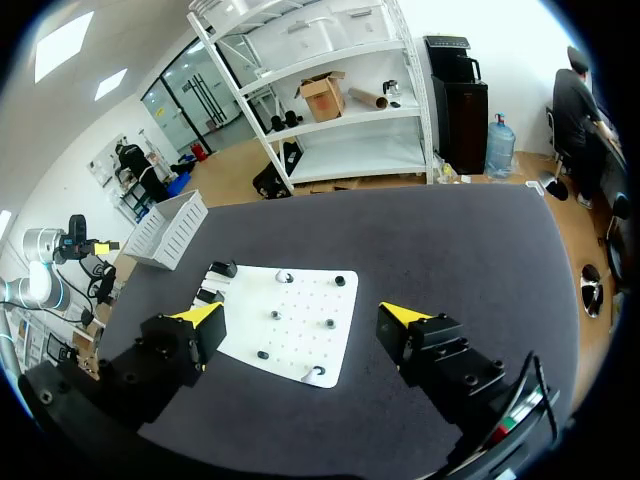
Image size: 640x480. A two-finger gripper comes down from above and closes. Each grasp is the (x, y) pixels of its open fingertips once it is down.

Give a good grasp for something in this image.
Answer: [[212, 273], [238, 274]]

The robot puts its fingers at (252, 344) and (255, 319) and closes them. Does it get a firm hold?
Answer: No

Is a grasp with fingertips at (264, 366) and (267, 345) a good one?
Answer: Yes

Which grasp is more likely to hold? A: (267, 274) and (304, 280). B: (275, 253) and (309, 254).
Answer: A

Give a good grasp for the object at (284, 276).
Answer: [[268, 274], [303, 279]]

